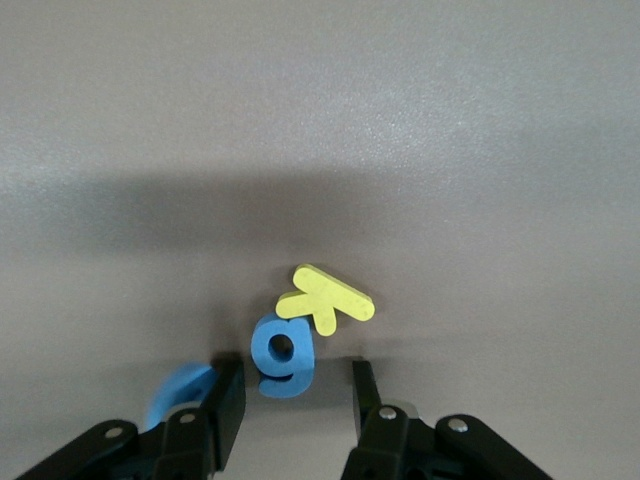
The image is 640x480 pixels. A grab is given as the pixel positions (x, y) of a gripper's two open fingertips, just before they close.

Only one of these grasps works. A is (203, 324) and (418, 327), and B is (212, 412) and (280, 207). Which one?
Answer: A

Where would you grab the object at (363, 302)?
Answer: [[274, 429], [339, 225]]

